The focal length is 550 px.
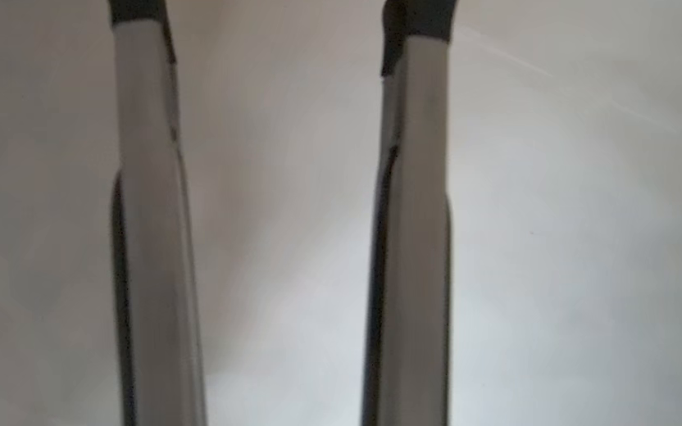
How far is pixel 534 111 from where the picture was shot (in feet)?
0.680

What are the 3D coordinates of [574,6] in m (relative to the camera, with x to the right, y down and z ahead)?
(0.083, -0.070, 0.203)

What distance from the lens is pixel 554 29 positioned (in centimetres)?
20.3

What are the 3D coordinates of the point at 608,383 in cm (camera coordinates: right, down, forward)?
(10.1, 5.9, 23.2)

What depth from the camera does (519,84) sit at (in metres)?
0.204

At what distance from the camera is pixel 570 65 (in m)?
0.207

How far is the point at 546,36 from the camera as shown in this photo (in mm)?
203

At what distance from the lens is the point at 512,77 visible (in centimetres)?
20.3

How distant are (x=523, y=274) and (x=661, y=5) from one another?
0.105 meters

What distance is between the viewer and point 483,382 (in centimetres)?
22.2

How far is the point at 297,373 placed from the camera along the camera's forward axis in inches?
8.13

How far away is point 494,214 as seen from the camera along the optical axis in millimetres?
211

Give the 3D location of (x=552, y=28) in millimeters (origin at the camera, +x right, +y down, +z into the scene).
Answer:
(75, -63, 203)
